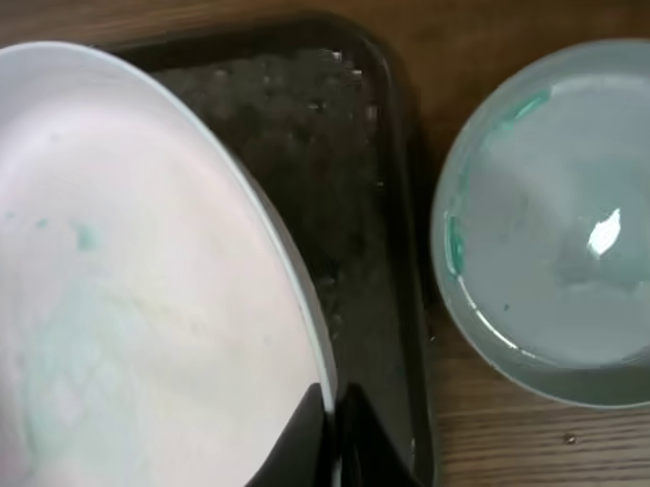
1. Which one is closer to the lens, the pale blue plate at (591,264) or the surface at (289,464), in this image? Answer in a sentence.
Of the pale blue plate at (591,264) and the surface at (289,464), nearest the camera position is the surface at (289,464).
2. Which object has the greater depth, the surface at (539,60) or the surface at (432,368)? Answer in a sentence.
Of the surface at (539,60) and the surface at (432,368), the more remote from the camera is the surface at (432,368).
3. What depth would a depth sensor at the camera report for the surface at (574,66) in m? Answer in a sentence.
Seen from the camera, the surface at (574,66) lies at a depth of 0.225 m.
4. I'd like the distance from the camera to the surface at (347,378). (Unit: m) Answer in a sentence.
The surface at (347,378) appears at a camera distance of 0.257 m.
5. dist the surface at (574,66) to the pale blue plate at (591,264) in m? Answer in a sentence.
In the real scene, the surface at (574,66) and the pale blue plate at (591,264) are separated by 0.107 m, point to point.
